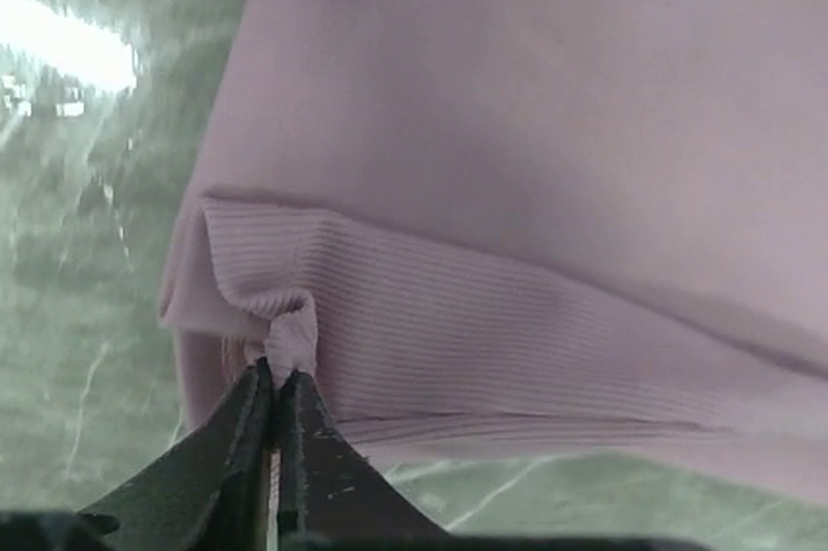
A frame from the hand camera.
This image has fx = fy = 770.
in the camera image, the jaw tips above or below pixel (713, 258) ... below
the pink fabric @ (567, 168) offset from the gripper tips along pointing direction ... 0.040 m
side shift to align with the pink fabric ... 0.058 m to the right
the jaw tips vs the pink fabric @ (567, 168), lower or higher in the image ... lower
